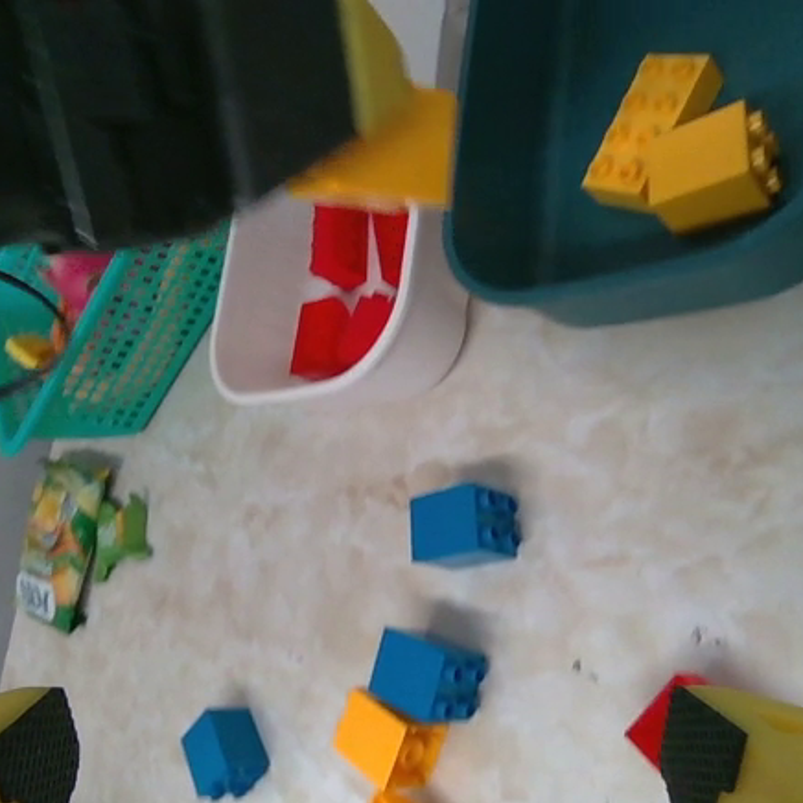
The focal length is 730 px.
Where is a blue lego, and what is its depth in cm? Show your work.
Position in the image: (221, 744)
Endpoints: (212, 710), (238, 796)
Span in the image = √((238 - 212)² + (796 - 710)²) = 90 px
Actual span ≈ 5.0 cm
Depth = focal length · actual span / span in the image = 730 · 5.0 / 90 = 40.6 cm
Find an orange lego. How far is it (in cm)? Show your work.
Position in the image: (389, 746)
Endpoints: (339, 725), (434, 766)
Span in the image = √((434 - 339)² + (766 - 725)²) = 103 px
Actual span ≈ 4.8 cm
Depth = focal length · actual span / span in the image = 730 · 4.8 / 103 = 34.0 cm
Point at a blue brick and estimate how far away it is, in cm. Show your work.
Position in the image: (463, 523)
Endpoints: (412, 528), (519, 524)
Span in the image = √((519 - 412)² + (528 - 524)²) = 107 px
Actual span ≈ 5.0 cm
Depth = focal length · actual span / span in the image = 730 · 5.0 / 107 = 34.1 cm
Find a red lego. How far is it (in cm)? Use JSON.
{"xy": [647, 732], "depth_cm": 25.9}
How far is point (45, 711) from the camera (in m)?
0.085
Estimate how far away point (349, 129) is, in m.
0.174
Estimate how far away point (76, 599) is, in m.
0.610
